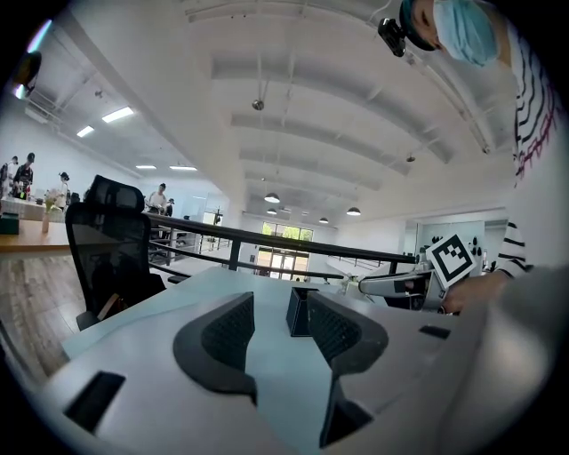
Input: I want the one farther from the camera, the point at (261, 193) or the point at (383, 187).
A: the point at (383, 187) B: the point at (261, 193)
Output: B: the point at (261, 193)
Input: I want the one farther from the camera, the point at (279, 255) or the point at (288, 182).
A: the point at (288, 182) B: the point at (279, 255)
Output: B: the point at (279, 255)
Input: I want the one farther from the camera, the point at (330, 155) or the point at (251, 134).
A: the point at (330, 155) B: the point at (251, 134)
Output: A: the point at (330, 155)
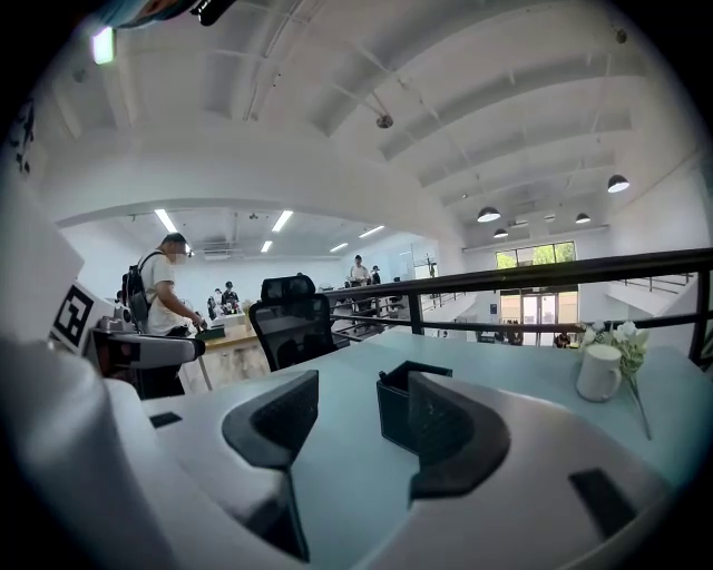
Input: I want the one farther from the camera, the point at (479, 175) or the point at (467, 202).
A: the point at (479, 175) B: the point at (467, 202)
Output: B: the point at (467, 202)
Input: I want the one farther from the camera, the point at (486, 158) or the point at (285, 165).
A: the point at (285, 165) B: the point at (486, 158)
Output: B: the point at (486, 158)
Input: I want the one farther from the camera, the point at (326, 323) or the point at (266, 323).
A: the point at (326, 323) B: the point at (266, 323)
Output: A: the point at (326, 323)
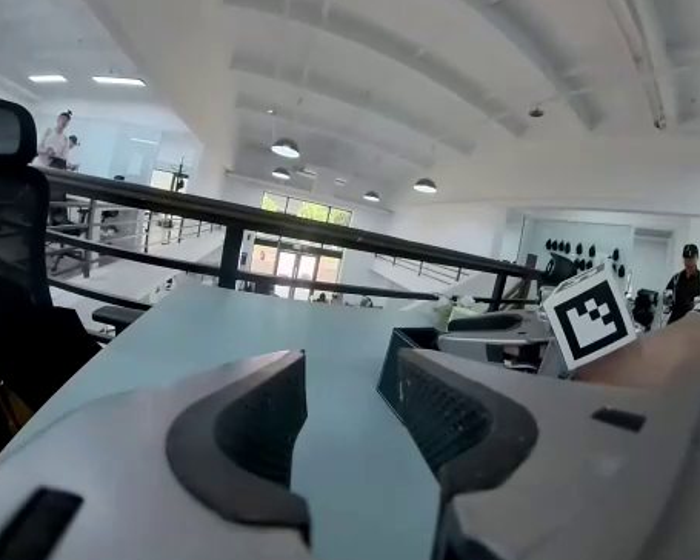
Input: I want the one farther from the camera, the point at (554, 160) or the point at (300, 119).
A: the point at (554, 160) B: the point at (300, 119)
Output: B: the point at (300, 119)
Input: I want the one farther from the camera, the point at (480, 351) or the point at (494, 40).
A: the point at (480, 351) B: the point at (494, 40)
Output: B: the point at (494, 40)
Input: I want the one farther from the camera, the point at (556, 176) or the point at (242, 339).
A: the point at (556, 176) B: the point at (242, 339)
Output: A: the point at (556, 176)
